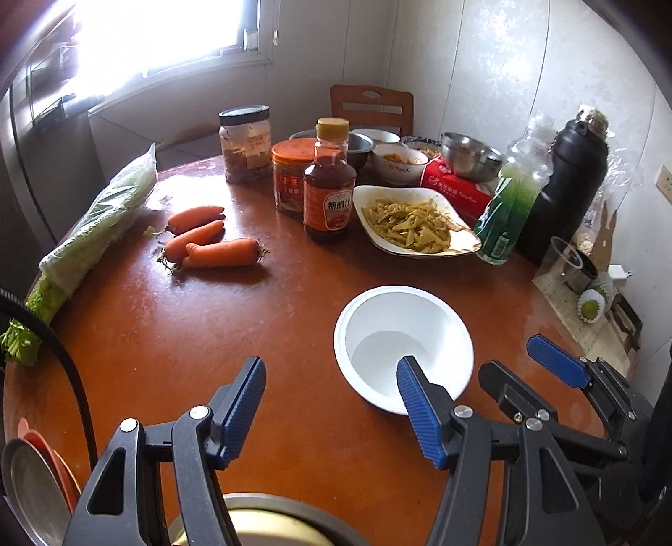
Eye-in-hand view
Q1. Quick one: depth of the point at column 237, row 452? No need to be exact. Reply in plain English.
A1. Measured from the camera, the point at column 237, row 452 is 0.07 metres away.

Q2. Which object has the greater depth, the point at column 387, row 300 or the point at column 492, row 162? Reply in plain English.
A2. Of the point at column 387, row 300 and the point at column 492, row 162, the one sitting further away is the point at column 492, row 162.

Q3. Estimate the camera's range to the point at column 172, row 416. No need to be exact. Reply in plain English.
A3. The camera depth at the point at column 172, row 416 is 0.18 metres.

